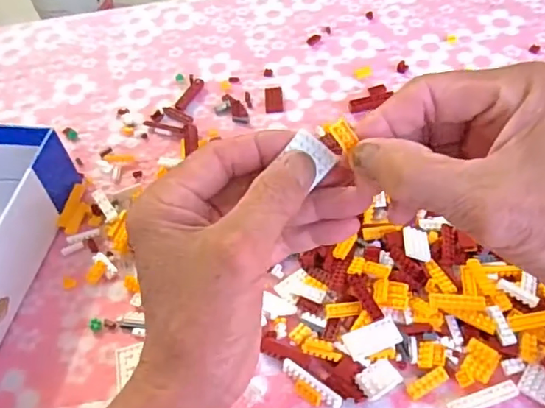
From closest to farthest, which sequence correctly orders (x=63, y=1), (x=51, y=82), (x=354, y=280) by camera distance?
(x=354, y=280) < (x=51, y=82) < (x=63, y=1)

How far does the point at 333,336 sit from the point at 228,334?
0.116 metres

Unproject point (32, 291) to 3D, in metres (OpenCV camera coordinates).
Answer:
(-0.167, 0.061, 0.371)

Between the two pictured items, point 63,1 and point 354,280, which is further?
point 63,1

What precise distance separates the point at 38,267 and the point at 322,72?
30.4cm

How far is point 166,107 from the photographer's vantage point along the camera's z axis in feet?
1.625

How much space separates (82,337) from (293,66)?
1.039 feet

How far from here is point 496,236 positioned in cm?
19.6

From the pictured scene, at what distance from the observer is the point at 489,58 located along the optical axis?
490 millimetres

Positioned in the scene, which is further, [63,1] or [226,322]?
[63,1]

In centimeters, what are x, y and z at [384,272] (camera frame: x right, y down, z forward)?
(7.2, 4.4, 33.4)

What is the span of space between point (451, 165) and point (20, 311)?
30.1 centimetres

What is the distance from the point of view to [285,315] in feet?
1.092

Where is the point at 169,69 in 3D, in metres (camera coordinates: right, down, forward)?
(-0.104, -0.137, 0.535)

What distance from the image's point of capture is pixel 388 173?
21.6 centimetres

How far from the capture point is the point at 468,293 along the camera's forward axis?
31.9cm

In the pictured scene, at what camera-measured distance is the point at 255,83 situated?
0.505m

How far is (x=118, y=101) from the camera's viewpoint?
1.678 ft

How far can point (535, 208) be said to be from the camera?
0.191 meters

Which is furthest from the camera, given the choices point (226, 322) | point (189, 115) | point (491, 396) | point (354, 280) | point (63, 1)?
point (63, 1)

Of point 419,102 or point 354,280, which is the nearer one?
point 419,102

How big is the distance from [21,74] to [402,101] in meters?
0.468

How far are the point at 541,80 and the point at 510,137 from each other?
1.00 inches
